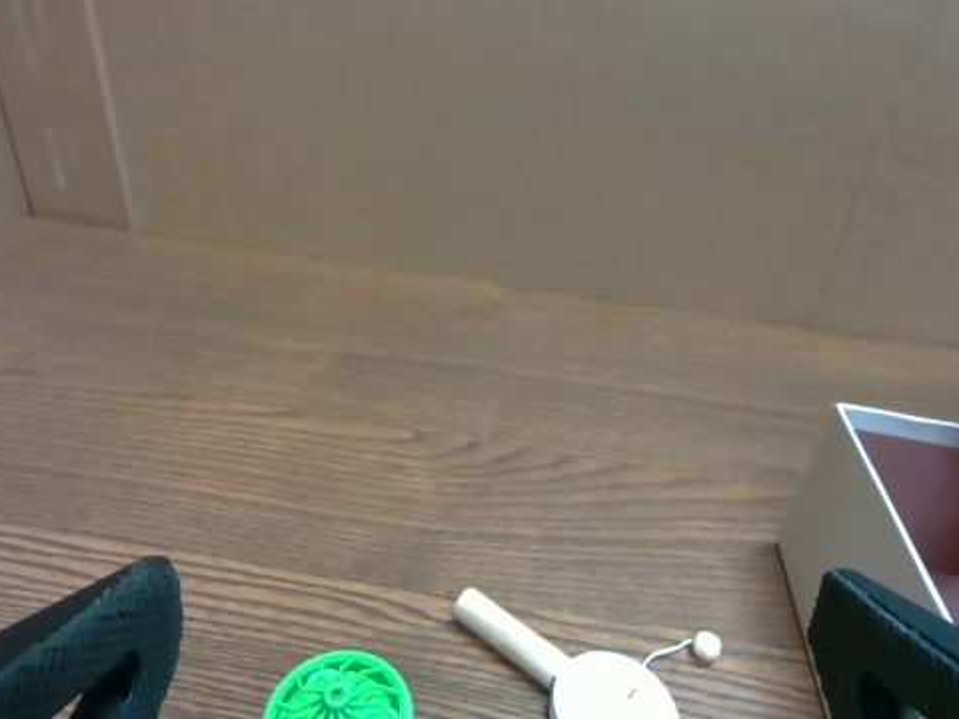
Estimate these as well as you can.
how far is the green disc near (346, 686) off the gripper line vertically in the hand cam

down by 136 mm

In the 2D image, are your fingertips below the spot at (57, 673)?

no

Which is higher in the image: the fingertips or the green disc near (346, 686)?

the fingertips

